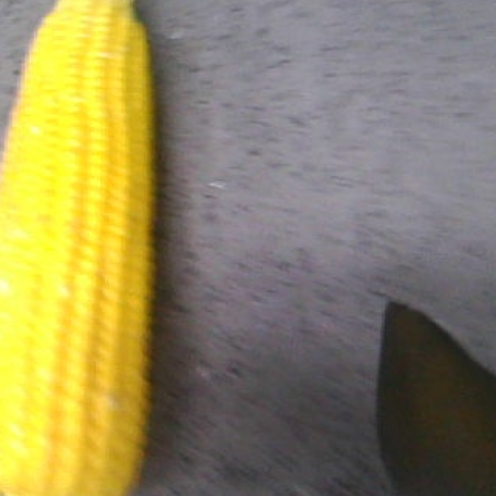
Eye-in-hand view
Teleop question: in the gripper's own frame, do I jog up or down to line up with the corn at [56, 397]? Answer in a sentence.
Move the gripper down.
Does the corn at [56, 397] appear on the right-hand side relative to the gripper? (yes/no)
no
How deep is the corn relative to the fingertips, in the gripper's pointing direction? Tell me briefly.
About 6.9 cm along the axis.
